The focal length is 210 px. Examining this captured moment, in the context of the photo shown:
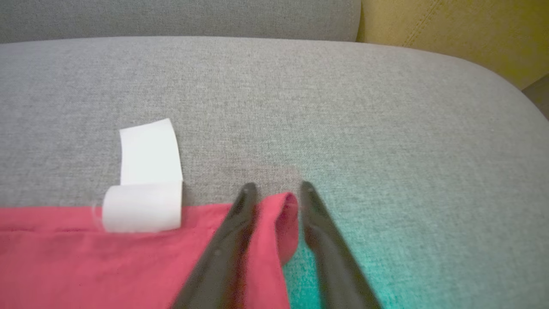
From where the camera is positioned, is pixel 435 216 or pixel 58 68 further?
pixel 58 68

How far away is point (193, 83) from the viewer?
12.1 cm

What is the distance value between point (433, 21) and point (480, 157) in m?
0.23

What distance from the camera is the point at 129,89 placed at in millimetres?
114

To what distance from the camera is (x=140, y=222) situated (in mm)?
72

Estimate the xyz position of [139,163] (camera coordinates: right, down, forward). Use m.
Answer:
(-0.057, -0.004, 0.089)

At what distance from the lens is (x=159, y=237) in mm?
73

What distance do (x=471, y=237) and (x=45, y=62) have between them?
25.2 centimetres

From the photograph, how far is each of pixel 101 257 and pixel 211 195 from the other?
1.62 inches

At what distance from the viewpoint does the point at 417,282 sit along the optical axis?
8.2 centimetres

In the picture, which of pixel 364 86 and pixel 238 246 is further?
pixel 364 86

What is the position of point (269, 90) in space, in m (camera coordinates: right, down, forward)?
(-0.003, -0.048, 0.125)

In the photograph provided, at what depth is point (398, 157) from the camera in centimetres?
11.2

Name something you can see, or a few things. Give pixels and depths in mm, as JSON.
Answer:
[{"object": "white label", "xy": [146, 180], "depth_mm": 85}]

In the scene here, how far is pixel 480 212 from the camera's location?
0.10 m

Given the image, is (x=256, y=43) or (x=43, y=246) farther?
(x=256, y=43)

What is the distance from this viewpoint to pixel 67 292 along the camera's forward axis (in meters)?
0.06

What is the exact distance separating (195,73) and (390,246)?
13.7 cm
